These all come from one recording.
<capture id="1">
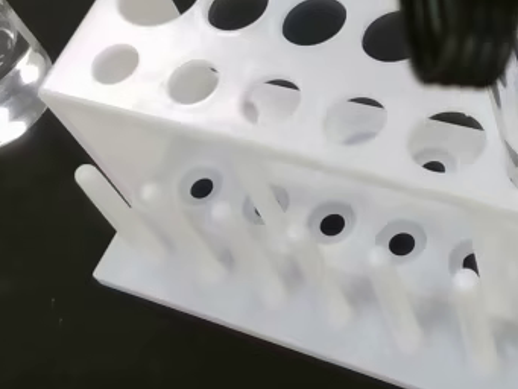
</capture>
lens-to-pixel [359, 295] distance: 336mm
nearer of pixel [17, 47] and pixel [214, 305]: Pixel [214, 305]
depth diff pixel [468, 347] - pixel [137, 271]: -73mm
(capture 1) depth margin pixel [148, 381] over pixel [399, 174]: 93mm
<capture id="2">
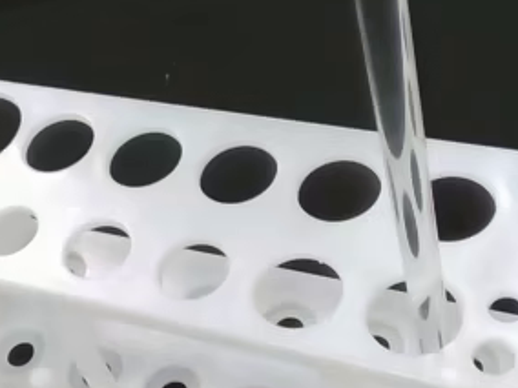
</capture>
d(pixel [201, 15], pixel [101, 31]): 45mm
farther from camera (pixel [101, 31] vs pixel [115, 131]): Pixel [101, 31]
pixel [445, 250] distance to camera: 275mm
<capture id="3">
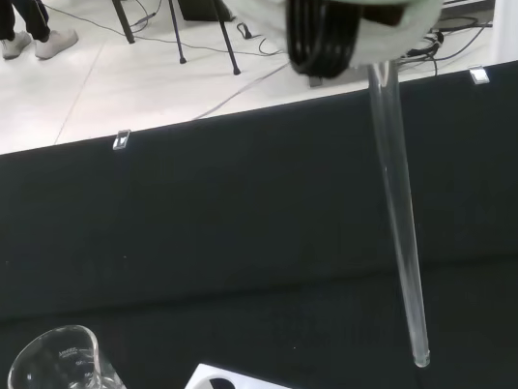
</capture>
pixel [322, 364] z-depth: 496mm
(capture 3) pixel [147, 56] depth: 2960mm
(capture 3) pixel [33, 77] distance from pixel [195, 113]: 1134mm
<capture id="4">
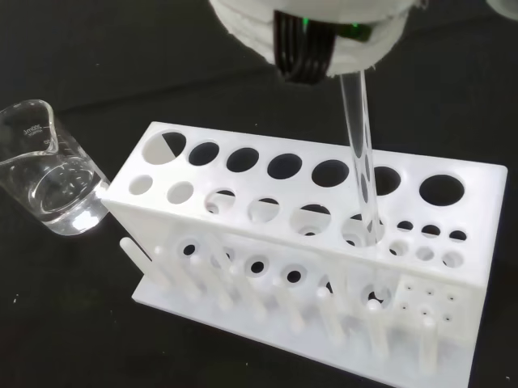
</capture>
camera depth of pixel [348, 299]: 298mm
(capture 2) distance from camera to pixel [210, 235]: 290mm
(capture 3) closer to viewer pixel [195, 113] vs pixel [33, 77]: Pixel [195, 113]
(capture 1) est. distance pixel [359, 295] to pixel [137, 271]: 90mm
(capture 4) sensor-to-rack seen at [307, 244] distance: 256mm
